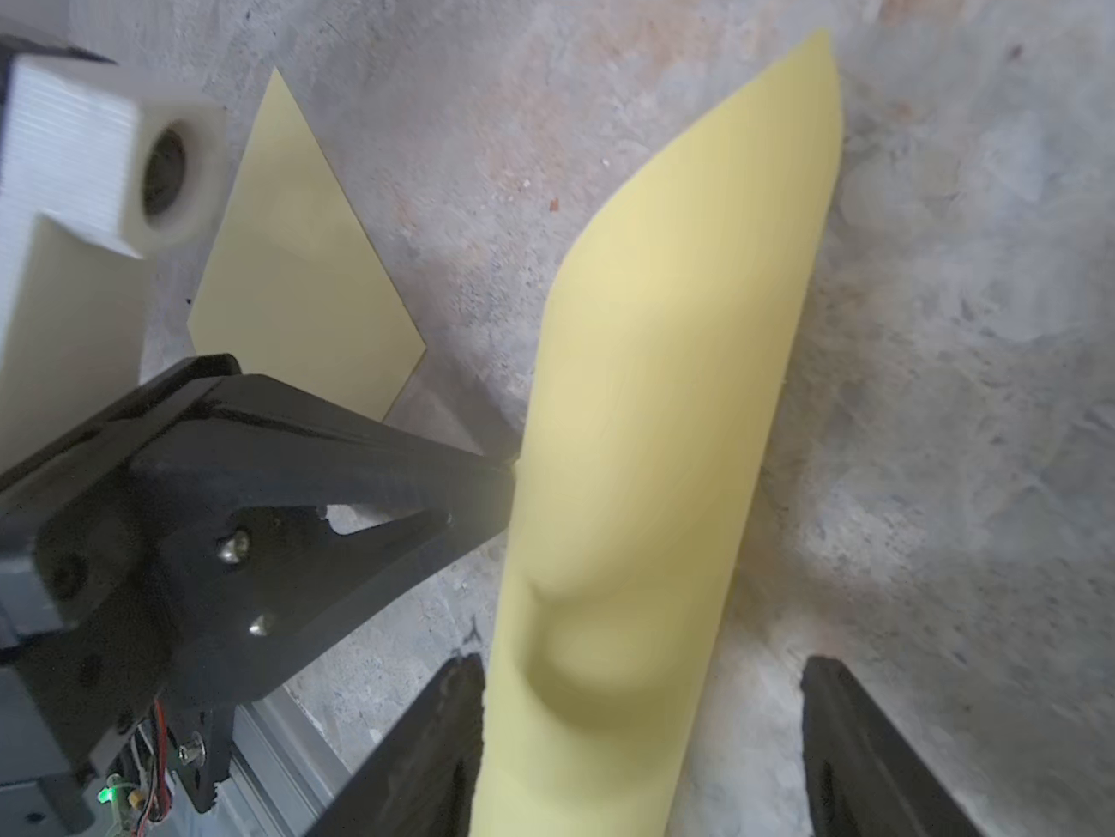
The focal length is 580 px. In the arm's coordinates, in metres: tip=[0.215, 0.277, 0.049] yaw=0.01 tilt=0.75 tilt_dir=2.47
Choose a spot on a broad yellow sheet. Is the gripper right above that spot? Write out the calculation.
Broad yellow sheet: pixel (296, 306)
Spot straight below the gripper: (747, 599)
Offset right in the picture: about -0.201 m
Offset up in the picture: about 0.065 m
Picture right, in the arm's axes = (cos(yaw), sin(yaw)) = (cos(0.01), sin(0.01)) = (1.000, 0.010)
Picture up, in the arm's axes = (-sin(yaw), cos(yaw)) = (-0.010, 1.000)
Move = offset right * picture right + offset up * picture up = -0.201 * (1.000, 0.010) + 0.065 * (-0.010, 1.000) = (-0.202, 0.063) m
Target = tip + move = (0.215, 0.277) + (-0.202, 0.063) = (0.013, 0.340) m
Distance to move = sqrt((-0.202)^2 + 0.063^2) = 0.212 m
Lined up (within 0.02 m)? 0.212 >= 0.02, so no
